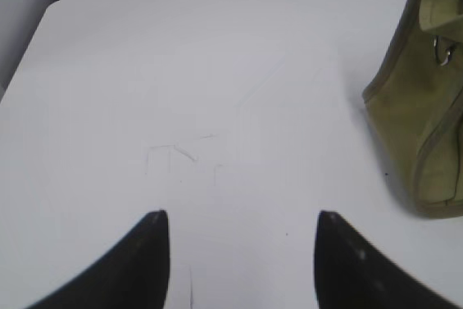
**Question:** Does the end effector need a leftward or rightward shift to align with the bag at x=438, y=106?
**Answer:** Right.

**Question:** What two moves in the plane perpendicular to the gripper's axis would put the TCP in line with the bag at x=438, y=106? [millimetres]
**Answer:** 160 mm right and 21 mm down.

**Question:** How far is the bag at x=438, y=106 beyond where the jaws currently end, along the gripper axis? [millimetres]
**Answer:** 212 mm.

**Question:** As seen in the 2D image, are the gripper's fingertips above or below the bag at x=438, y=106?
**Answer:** Below.

